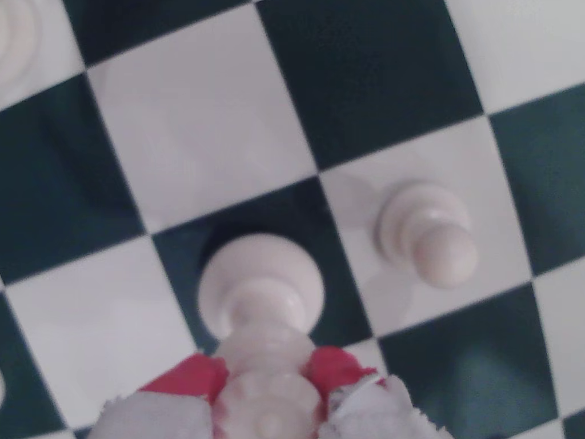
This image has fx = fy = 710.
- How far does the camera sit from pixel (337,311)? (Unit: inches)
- Estimated at 5.8 inches.
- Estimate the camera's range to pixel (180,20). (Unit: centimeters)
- That's 13.7 centimeters.
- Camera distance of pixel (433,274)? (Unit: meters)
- I'd estimate 0.118 meters.
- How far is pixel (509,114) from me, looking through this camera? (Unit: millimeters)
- I'd estimate 140 millimeters.
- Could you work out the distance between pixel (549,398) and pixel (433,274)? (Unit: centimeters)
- 6.0 centimeters
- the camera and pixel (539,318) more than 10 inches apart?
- no
